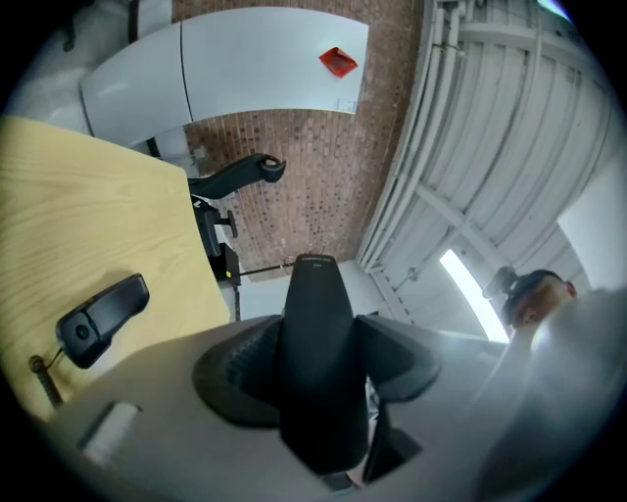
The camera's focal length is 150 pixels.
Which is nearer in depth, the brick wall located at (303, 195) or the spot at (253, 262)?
The brick wall located at (303, 195)
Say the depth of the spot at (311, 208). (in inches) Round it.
71 in
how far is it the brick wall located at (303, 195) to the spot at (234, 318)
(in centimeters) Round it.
219 cm
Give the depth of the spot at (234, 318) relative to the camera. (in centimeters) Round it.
213 cm
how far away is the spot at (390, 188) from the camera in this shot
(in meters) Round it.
1.73 m
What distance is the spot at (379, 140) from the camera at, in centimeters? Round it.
135 cm
